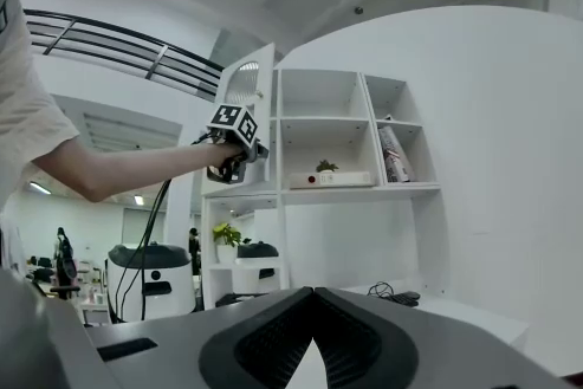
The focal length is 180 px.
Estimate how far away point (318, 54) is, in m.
1.64
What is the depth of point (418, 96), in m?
0.84
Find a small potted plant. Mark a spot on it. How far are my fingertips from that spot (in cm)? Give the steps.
Where the fingertips would meet: pixel (306, 285), depth ≈ 10.7 cm
Small potted plant: pixel (227, 238), depth ≈ 62.3 cm
Ahead = object depth - fingertip depth = 62.3 - 10.7 = 51.6 cm
Right of the fingertips ≈ -32.9 cm
Down from the fingertips ≈ 8.3 cm
Total distance = √(ahead² + right² + down²) = √(51.6² + (-32.9)² + 8.3²) = 61.8 cm
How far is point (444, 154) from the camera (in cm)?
72.5
